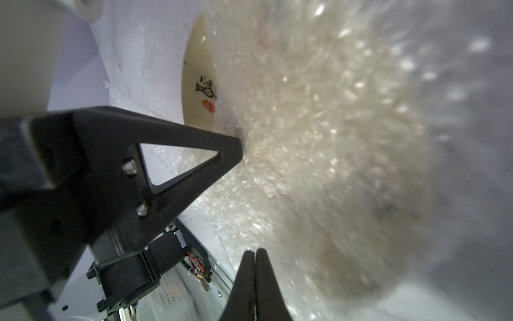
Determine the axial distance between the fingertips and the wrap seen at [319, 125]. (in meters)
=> 0.015
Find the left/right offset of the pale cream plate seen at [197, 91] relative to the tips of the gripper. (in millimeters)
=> left 42
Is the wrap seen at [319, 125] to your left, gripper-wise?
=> no
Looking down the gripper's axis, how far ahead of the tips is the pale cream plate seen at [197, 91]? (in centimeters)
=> 7.7
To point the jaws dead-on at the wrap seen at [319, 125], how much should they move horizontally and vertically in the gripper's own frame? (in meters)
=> right 0.029 / up 0.065
